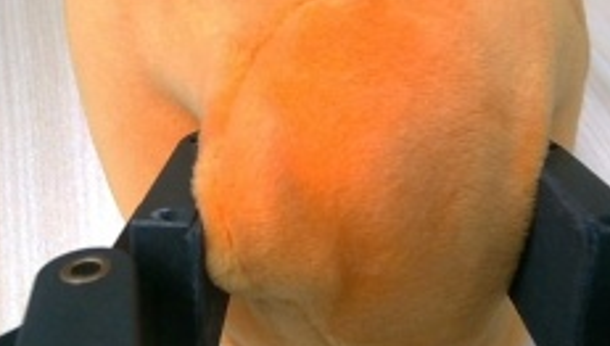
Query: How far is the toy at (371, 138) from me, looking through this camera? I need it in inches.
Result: Seen from the camera, the toy at (371, 138) lies at a depth of 2.8 inches.
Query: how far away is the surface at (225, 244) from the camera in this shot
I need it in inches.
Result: Relative to the camera, the surface at (225, 244) sits at a depth of 2.8 inches.
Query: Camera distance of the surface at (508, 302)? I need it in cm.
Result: The z-distance from the camera to the surface at (508, 302) is 9.1 centimetres.
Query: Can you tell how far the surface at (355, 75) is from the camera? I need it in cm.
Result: The depth of the surface at (355, 75) is 7.1 centimetres.
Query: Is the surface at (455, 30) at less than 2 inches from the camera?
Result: No
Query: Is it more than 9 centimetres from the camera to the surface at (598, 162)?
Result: Yes
